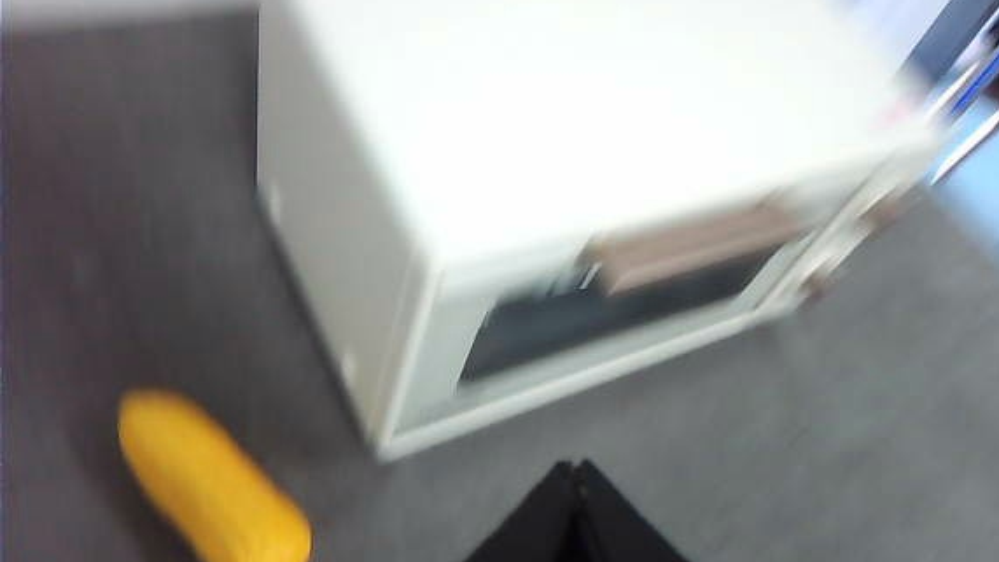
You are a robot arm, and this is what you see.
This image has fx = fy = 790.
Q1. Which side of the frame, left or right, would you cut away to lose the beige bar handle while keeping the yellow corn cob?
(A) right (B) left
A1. A

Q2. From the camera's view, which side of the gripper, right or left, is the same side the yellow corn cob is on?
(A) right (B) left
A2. B

